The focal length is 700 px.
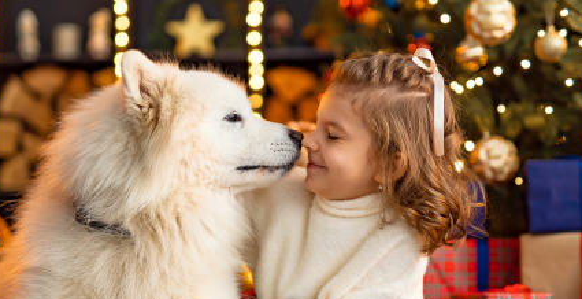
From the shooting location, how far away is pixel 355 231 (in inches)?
69.1

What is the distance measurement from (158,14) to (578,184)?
10.0ft

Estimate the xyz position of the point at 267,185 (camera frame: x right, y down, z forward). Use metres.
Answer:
(-0.06, 0.10, 1.84)

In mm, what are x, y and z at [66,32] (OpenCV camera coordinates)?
(-1490, -775, 4640)

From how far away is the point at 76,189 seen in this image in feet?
4.94

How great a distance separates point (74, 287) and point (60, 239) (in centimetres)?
12

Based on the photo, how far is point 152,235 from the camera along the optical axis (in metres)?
1.52

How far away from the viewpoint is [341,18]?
14.6ft

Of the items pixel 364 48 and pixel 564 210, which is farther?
pixel 364 48

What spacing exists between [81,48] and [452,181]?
360 centimetres

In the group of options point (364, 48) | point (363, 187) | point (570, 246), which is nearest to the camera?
point (363, 187)

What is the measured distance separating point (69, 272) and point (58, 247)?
67 millimetres

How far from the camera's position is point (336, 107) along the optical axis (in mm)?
1813

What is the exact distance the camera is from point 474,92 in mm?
2977

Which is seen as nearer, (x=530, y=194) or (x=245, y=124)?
(x=245, y=124)

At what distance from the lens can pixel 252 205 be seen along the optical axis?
1.86 m

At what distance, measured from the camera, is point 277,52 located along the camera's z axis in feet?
14.8

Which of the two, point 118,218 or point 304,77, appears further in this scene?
point 304,77

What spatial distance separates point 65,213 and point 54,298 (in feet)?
0.65

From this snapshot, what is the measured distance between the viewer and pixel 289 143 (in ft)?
5.58

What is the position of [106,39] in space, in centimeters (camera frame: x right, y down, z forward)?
(-122, -73, 462)

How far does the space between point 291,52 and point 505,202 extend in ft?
6.55

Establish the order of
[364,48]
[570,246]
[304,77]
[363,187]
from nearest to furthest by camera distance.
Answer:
[363,187]
[570,246]
[364,48]
[304,77]
